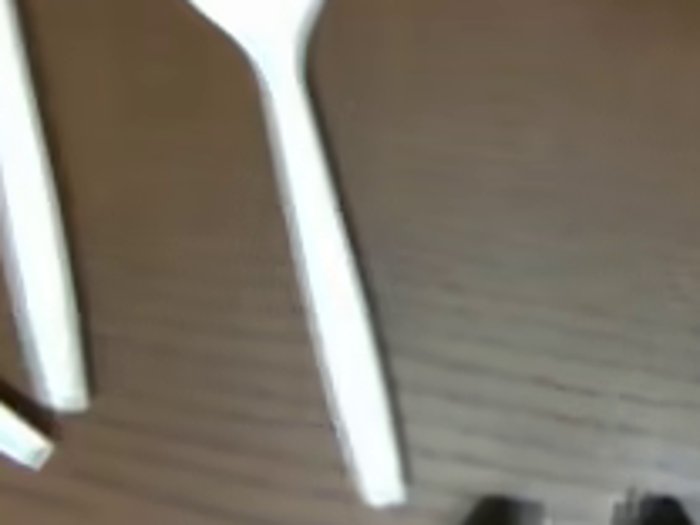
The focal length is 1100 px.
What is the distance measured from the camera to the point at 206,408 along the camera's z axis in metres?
0.263

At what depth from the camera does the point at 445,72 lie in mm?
233

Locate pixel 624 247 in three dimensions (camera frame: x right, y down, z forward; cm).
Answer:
(5.9, -0.3, 23.2)

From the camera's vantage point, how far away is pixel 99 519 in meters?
0.276

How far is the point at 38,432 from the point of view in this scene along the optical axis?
10.81 inches

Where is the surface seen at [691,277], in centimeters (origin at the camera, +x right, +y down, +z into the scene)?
(7.4, 0.4, 23.0)

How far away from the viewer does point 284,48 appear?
0.785ft

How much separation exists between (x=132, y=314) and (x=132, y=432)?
0.028 metres

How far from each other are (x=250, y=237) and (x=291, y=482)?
5.8 centimetres

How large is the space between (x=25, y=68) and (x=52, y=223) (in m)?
0.035

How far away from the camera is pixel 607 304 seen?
0.236 meters

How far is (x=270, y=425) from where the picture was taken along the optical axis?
260 mm

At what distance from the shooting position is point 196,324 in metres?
0.259

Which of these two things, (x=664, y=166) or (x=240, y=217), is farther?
(x=240, y=217)

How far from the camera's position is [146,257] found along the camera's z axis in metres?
0.258

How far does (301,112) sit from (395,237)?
1.33 inches

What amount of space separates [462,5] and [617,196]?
5.3 centimetres

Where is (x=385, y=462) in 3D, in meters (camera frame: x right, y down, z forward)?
(0.009, 0.045, 0.255)

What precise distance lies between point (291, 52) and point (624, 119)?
0.073m
